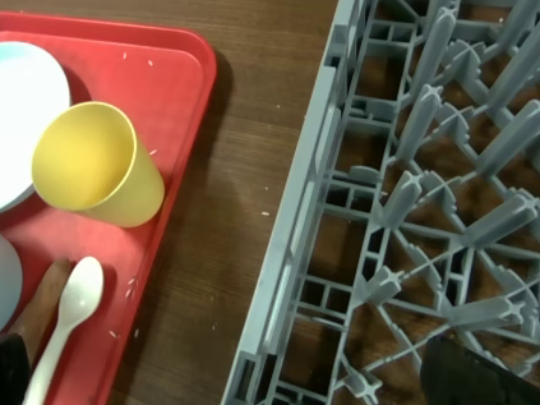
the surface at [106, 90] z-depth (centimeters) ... 37.5
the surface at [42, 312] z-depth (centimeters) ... 29.9
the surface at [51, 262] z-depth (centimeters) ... 32.5
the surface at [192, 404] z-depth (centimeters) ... 28.3
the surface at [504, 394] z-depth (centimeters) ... 7.3
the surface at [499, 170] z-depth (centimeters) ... 30.9
